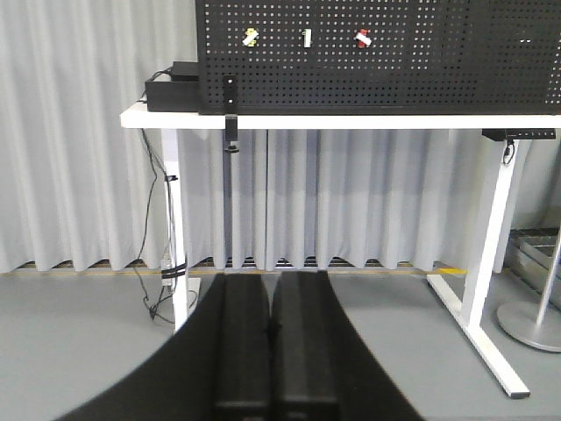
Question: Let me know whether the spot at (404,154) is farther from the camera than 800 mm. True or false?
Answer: True

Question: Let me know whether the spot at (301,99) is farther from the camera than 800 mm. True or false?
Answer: True

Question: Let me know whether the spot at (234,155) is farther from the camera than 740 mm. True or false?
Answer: True

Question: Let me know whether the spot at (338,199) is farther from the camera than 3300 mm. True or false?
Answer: False

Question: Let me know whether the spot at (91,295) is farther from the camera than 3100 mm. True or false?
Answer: False

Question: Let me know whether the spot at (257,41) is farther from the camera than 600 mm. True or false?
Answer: True

